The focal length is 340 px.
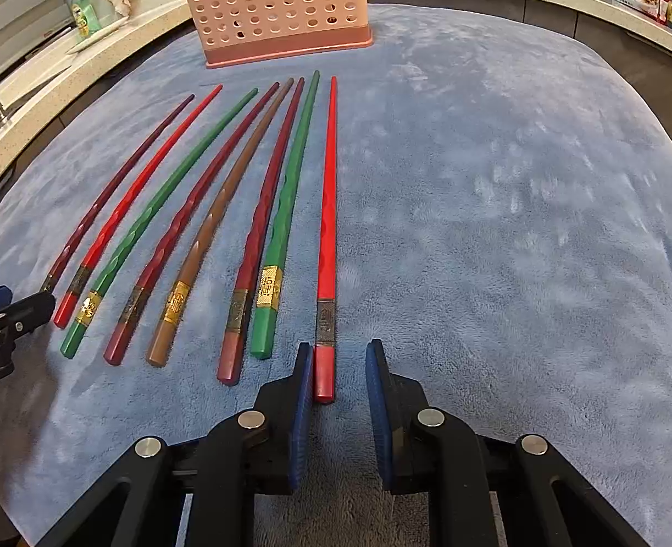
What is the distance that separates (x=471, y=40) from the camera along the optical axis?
11.39 inches

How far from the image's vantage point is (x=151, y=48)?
1.518 feet

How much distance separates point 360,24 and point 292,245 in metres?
0.264

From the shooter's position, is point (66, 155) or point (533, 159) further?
point (66, 155)

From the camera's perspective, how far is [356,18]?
266 mm

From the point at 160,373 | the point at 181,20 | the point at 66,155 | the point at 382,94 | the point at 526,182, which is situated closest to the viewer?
the point at 160,373

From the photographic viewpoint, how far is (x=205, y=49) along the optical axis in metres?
0.297

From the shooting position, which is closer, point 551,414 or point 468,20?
point 551,414

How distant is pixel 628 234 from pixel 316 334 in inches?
6.81

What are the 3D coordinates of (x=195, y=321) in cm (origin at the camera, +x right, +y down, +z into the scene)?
(-6.2, 2.1, 14.0)

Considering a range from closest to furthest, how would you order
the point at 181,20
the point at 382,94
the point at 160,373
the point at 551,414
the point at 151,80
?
the point at 551,414, the point at 160,373, the point at 382,94, the point at 151,80, the point at 181,20

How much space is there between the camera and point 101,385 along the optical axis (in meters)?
0.126

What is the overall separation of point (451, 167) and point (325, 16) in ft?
0.734

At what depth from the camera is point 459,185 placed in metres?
0.164

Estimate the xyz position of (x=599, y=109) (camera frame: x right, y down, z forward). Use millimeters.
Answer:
(227, -141, 202)

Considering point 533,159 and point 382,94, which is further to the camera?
point 382,94

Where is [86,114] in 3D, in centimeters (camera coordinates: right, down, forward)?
(-33.3, -20.9, 32.5)

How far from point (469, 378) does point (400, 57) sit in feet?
0.926

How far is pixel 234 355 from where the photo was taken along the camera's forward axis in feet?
0.407

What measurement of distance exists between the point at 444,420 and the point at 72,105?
1.968 feet

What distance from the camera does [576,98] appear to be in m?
0.212

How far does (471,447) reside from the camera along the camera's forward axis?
0.064 m

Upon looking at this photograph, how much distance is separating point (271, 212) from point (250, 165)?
1.81 inches
